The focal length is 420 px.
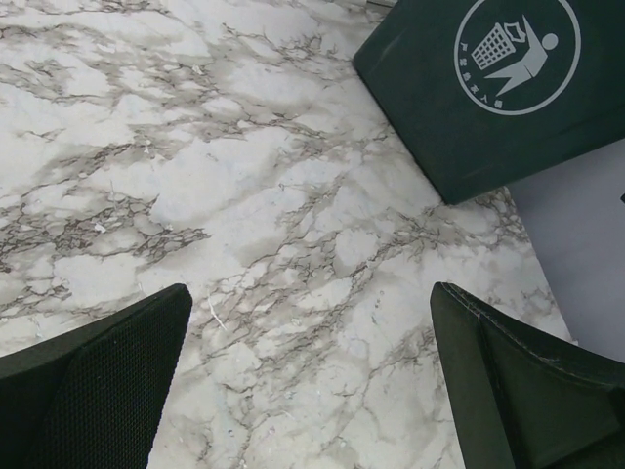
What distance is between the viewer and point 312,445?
38.1 centimetres

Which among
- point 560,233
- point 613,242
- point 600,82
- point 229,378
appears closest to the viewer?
point 229,378

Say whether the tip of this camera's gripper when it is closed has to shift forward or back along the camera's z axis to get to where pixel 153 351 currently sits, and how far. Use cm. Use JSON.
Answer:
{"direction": "back", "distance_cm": 3.1}

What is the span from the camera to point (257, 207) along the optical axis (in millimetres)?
436

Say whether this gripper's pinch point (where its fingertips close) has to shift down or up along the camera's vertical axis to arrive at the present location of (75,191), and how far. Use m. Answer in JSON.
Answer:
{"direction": "up", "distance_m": 0.055}

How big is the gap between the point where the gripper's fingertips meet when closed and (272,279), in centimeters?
27.2

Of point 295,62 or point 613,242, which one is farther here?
point 613,242

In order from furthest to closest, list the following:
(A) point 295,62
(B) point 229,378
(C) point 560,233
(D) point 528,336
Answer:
(C) point 560,233 > (A) point 295,62 > (B) point 229,378 > (D) point 528,336

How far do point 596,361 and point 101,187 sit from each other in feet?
1.21

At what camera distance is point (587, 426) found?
0.06 meters

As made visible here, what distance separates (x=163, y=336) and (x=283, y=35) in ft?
1.67

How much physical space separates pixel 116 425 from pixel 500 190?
727 millimetres

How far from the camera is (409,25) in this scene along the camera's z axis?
50.5cm

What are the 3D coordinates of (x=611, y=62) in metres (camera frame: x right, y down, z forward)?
(0.282, -0.163, 0.385)

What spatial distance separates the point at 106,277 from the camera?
13.35 inches

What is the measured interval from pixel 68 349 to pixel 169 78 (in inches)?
15.72

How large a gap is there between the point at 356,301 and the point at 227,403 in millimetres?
176

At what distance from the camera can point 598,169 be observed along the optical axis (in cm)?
64.5

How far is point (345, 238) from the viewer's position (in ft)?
1.59

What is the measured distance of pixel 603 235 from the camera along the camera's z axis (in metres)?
0.66

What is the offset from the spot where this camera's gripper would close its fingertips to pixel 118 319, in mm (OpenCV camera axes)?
(-47, 1, -43)

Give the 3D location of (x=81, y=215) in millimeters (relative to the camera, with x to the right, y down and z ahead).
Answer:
(-185, -15, 345)

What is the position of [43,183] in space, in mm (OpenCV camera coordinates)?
(-210, -40, 338)

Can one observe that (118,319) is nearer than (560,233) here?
Yes

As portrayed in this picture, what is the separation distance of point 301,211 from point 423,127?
0.732 ft

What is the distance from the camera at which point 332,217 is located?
0.49 meters
